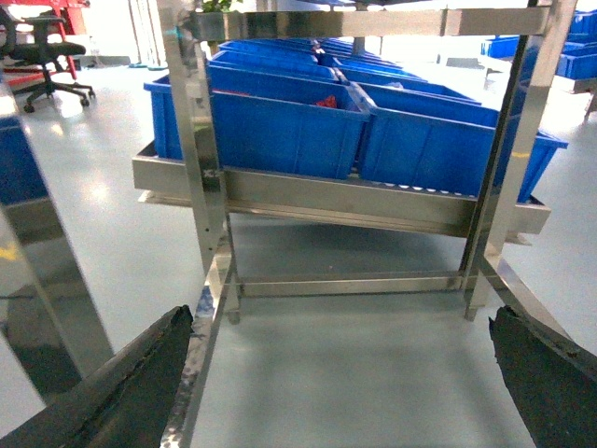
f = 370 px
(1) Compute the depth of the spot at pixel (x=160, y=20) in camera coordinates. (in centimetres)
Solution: approximately 57.2 cm
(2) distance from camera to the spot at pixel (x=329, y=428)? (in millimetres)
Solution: approximately 665 mm
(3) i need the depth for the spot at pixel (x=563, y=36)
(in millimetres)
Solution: approximately 613 mm
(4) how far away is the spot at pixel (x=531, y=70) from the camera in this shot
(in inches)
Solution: approximately 25.2 in
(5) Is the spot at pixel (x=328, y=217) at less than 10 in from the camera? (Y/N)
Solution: N
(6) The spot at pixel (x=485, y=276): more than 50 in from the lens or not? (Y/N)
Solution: N
